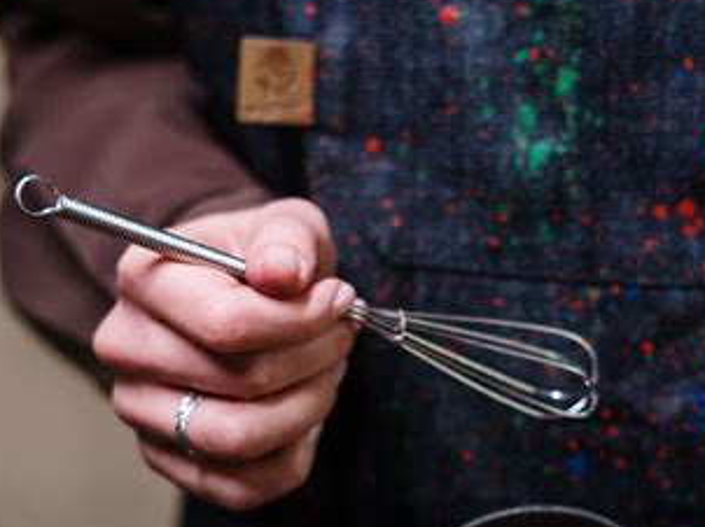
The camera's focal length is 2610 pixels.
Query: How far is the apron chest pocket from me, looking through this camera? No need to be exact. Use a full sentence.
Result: Relative to the camera, the apron chest pocket sits at a depth of 30 inches.
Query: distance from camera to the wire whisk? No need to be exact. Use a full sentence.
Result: From where the picture was taken, the wire whisk is about 32 inches away.
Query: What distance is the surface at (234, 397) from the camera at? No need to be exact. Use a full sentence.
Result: The surface at (234, 397) sits 29 inches from the camera.
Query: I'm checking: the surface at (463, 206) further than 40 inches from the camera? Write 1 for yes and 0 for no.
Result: 0
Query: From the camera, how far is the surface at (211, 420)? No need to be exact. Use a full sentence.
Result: The z-distance from the camera to the surface at (211, 420) is 29 inches.
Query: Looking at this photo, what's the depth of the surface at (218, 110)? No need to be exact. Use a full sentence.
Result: The camera sees the surface at (218, 110) at a depth of 34 inches.
